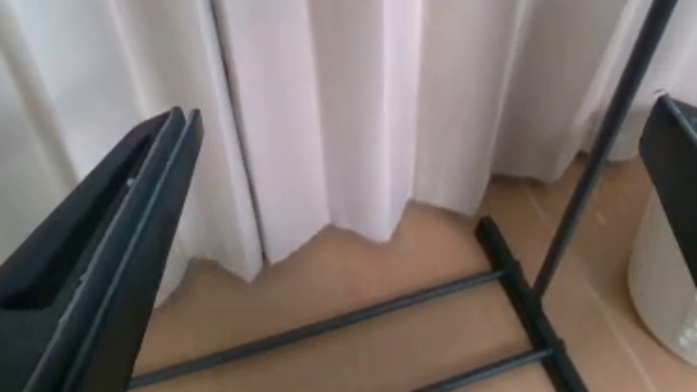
**Could you check which is nearer to the camera, the spot at pixel column 186, row 308 or the spot at pixel column 375, row 60?**
In this photo, of the spot at pixel column 186, row 308 and the spot at pixel column 375, row 60, the one closer to the camera is the spot at pixel column 375, row 60.

**I wonder if the spot at pixel column 430, row 68 is further away from the camera than the spot at pixel column 15, row 119.**
Yep.

**How far from the camera would you say the spot at pixel column 253, row 312 is?**
From the viewpoint of this photo, the spot at pixel column 253, row 312 is 1152 mm away.

**distance from camera to the spot at pixel column 598, row 282?**
The camera is separated from the spot at pixel column 598, row 282 by 1179 mm.

